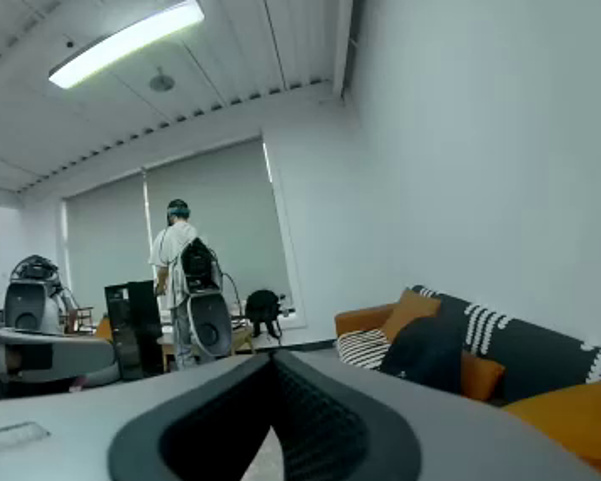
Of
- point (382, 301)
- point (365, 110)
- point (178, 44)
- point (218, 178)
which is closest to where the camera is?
point (178, 44)

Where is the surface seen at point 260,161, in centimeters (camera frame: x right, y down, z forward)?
(-44.4, -90.4, 279.3)

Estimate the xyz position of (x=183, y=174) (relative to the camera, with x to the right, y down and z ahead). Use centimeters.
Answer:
(-143.4, -81.0, 287.6)

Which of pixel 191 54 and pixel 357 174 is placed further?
pixel 357 174

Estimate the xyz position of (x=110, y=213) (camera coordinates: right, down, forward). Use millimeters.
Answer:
(-2598, -359, 2953)

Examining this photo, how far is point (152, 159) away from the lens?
2696mm

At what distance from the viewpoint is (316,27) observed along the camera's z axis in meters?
1.722

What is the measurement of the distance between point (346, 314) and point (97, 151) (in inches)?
138.25

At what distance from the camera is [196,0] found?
0.983 metres

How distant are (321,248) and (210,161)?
1.675 meters

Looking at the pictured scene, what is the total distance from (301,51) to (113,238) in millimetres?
3211

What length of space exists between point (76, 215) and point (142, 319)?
2.310 metres

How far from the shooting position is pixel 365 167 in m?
2.528

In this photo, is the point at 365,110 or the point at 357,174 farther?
the point at 357,174

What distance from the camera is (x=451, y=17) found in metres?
0.748

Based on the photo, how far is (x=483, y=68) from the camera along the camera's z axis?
2.346 feet

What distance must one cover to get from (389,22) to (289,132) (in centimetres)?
152.9

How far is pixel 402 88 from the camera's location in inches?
54.33

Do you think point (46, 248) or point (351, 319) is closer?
point (351, 319)

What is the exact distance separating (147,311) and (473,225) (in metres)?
2.675

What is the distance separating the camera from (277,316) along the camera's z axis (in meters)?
2.585

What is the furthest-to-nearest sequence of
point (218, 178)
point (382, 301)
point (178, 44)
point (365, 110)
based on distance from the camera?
point (218, 178) > point (382, 301) > point (365, 110) > point (178, 44)

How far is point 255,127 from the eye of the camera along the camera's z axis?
2601 mm
